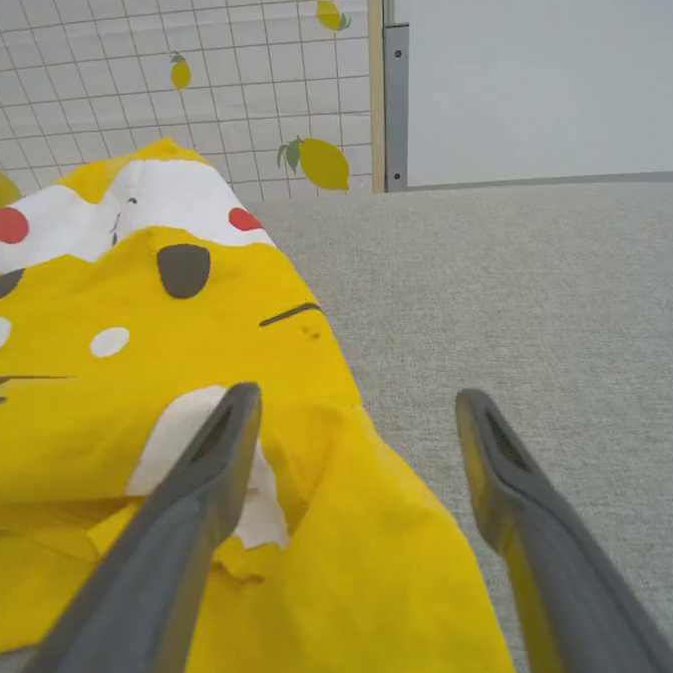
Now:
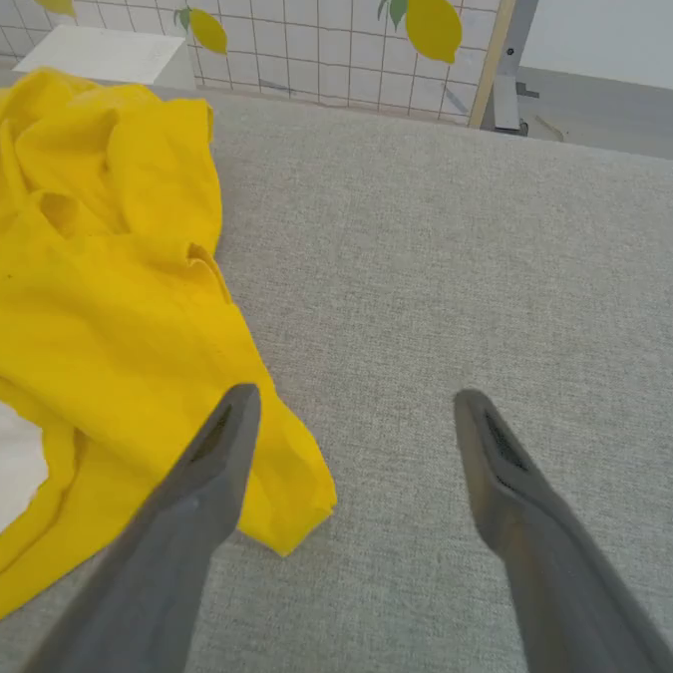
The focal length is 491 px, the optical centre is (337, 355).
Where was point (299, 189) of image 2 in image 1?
hidden
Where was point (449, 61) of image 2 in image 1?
[343, 188]
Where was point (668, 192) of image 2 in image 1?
[482, 194]
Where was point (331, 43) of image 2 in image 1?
[245, 192]
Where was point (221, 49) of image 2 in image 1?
hidden
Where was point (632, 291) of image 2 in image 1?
[452, 249]
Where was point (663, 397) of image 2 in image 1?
[481, 303]
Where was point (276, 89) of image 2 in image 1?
hidden
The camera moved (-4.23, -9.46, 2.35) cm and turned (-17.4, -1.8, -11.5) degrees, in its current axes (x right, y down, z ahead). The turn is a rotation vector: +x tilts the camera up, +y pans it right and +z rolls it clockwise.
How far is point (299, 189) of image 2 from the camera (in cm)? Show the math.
Same point in image 1: hidden, so can't triangulate
Depth by eye ~ 24.9 cm
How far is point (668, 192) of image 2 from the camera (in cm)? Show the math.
Same point in image 1: (482, 194)
Lens distortion: small
Without the rotation = (482, 194) rotated by (17.4, 1.8, 11.5) degrees = (574, 44)
Shift in y = 44 - 192 = -148 px
Pixels from centre = 44 - 355 = -311 px
Depth = (focal length * move down - pixels from centre * move ahead) / shift = (491 * (-9.46) - (-311) * 2.35) / (-148) = (-4644.86 - (-730.85)) / (-148) = -3914.01 / (-148) = 26.4 cm
